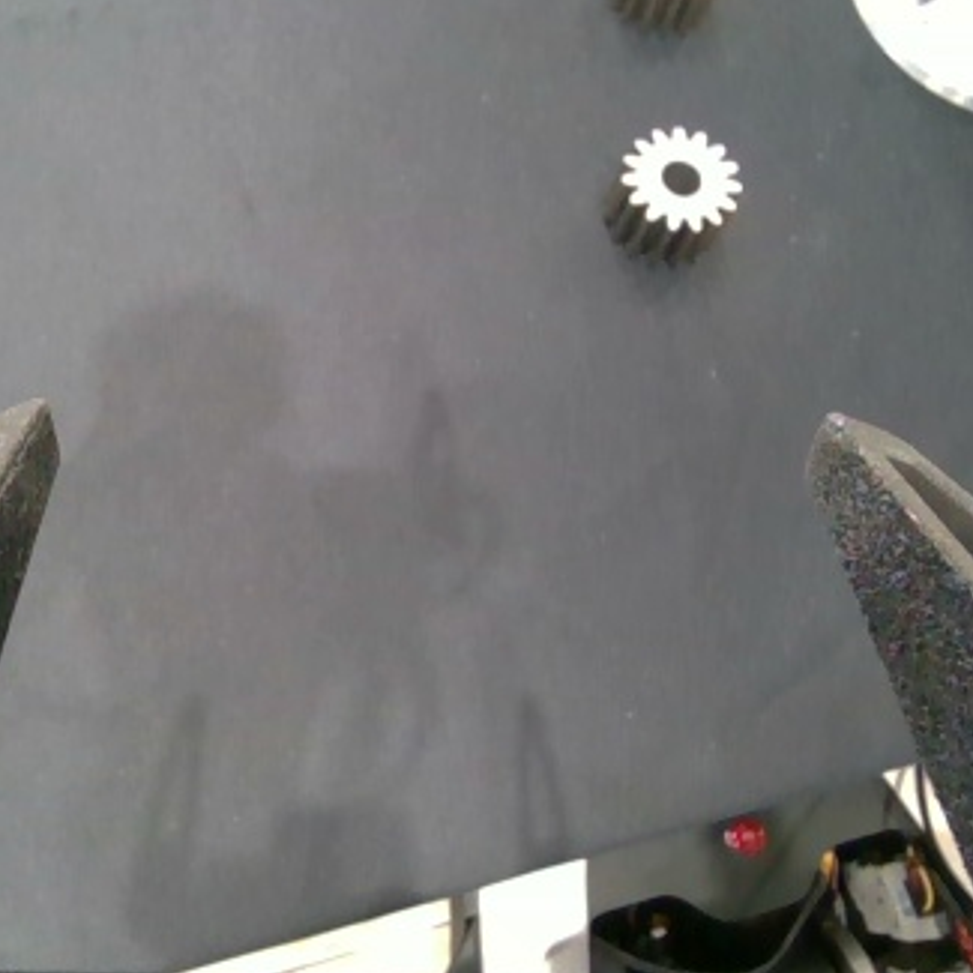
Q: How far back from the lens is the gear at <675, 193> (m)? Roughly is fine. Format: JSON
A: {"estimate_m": 0.36}
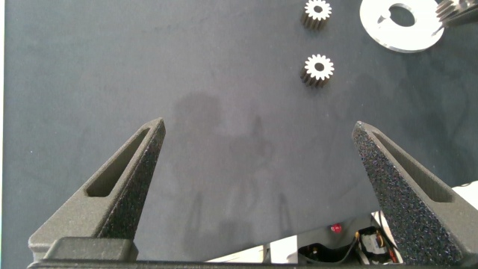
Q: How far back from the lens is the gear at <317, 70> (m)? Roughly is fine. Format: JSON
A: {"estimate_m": 0.36}
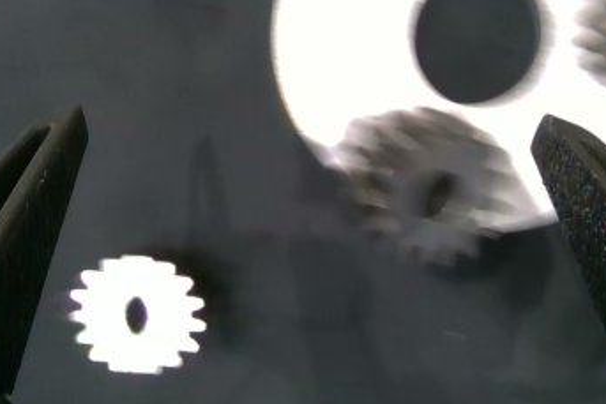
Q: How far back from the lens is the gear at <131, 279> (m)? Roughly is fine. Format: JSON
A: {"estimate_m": 0.20}
